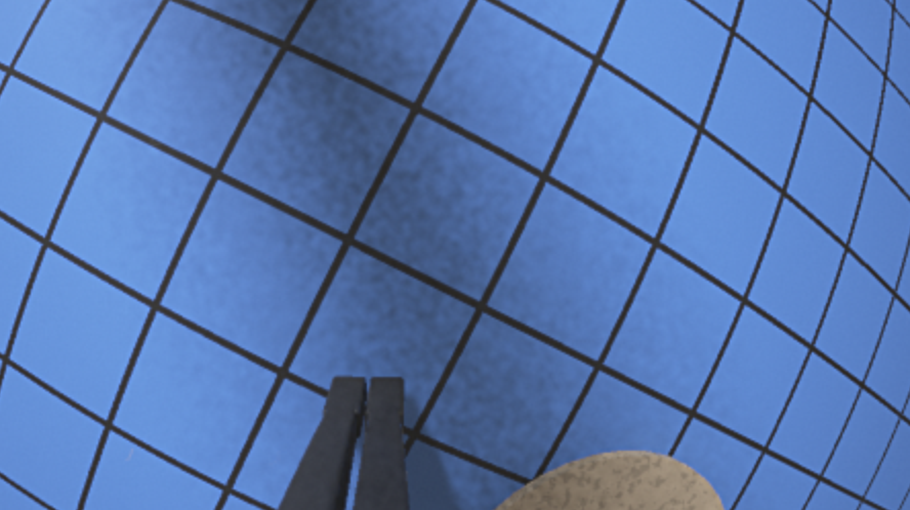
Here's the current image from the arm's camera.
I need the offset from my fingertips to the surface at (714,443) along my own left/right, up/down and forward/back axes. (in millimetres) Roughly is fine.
100 mm to the right; 25 mm down; 7 mm forward
